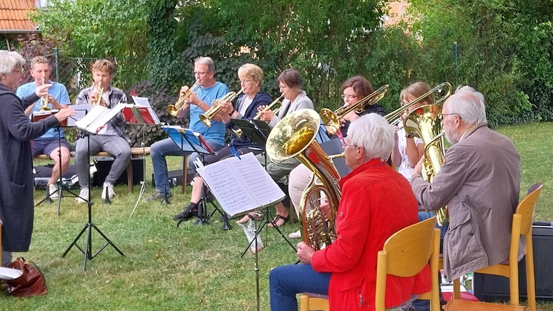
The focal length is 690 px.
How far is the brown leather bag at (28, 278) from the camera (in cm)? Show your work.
Endpoints: (5, 282), (45, 282)
Real size ≈ 29.2 cm
Size in the image = 45 - 5 = 40 px
Distance = focal length · real size / size in the image = 690 · 29.2 / 40 = 503.7 cm
